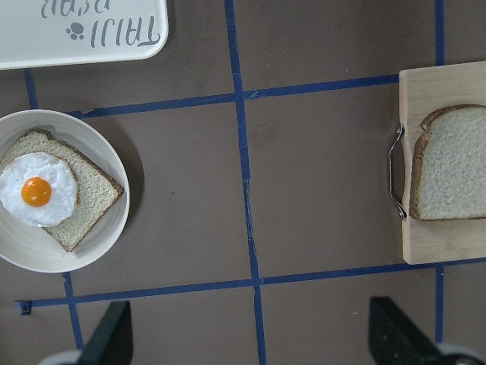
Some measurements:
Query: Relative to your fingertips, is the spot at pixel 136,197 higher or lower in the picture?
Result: higher
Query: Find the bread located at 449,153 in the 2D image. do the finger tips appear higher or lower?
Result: lower
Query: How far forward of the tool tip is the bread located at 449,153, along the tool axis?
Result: approx. 0.294 m
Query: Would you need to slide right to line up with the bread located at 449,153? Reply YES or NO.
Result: YES
